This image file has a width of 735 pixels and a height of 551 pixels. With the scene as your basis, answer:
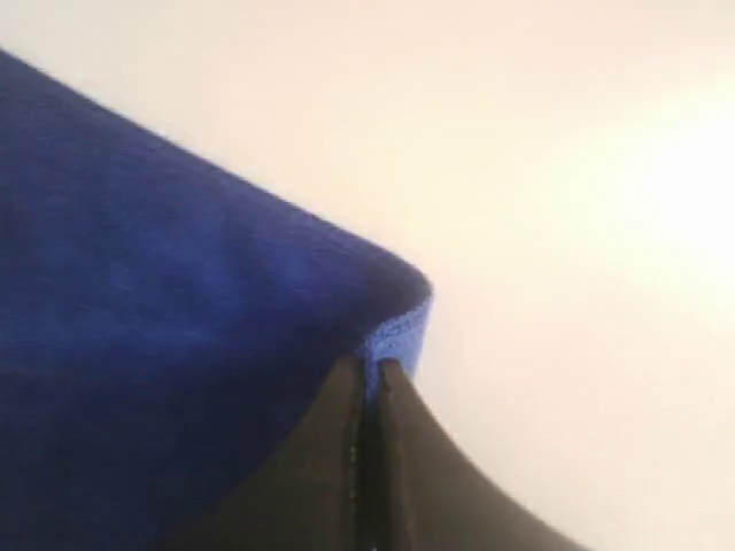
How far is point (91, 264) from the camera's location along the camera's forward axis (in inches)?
6.31

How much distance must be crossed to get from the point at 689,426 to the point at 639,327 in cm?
3.5

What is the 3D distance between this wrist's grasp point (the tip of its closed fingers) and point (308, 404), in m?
0.048

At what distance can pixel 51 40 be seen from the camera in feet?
0.547

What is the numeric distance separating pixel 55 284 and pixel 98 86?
58mm

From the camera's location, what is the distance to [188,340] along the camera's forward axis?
16.1 cm

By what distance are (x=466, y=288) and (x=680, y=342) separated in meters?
0.070

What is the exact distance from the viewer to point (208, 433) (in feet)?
0.523

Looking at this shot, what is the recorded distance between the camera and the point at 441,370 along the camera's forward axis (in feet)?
0.563

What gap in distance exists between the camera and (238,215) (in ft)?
0.547

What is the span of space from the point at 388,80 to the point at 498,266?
67mm

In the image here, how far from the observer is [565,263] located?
0.177 metres

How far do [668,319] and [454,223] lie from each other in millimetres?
75

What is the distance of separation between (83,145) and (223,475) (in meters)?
0.102

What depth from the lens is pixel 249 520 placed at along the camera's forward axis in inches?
2.47

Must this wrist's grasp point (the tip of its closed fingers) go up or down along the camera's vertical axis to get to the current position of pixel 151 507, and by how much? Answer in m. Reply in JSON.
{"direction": "down", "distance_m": 0.039}

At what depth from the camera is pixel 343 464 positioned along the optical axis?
77 millimetres

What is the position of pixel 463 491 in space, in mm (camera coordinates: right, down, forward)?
(12, 30, 71)

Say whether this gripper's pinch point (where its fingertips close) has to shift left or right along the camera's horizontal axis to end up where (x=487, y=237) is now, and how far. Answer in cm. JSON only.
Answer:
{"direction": "right", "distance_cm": 3.8}

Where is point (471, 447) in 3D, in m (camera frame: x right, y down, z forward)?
(0.032, 0.060, 0.171)

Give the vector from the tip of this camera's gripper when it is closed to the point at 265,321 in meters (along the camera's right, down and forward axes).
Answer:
(-0.029, -0.011, 0.044)

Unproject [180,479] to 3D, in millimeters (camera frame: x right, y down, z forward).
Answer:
(-51, 63, 157)
